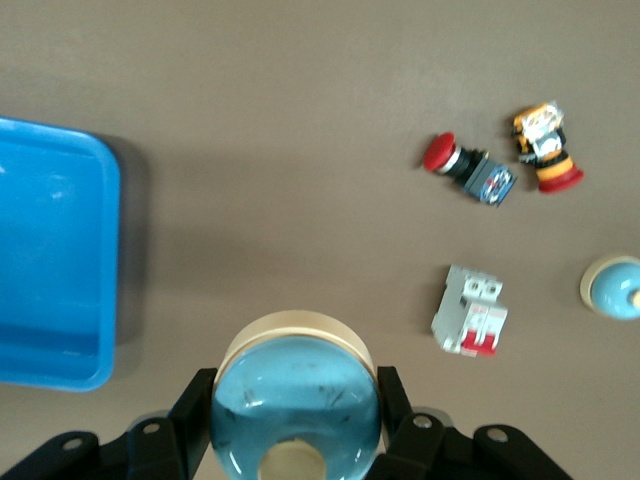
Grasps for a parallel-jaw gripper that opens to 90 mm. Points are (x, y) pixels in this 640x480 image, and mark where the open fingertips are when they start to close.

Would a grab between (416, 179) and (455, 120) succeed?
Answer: Yes

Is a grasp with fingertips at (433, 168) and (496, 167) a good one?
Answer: No

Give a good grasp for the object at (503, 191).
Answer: [[447, 195], [484, 139]]

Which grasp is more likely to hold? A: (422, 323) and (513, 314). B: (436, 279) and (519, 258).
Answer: A

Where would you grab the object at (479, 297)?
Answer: [[432, 306], [506, 323]]

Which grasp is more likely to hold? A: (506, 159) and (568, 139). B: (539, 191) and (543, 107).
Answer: A

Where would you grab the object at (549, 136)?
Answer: [[502, 140], [579, 160]]

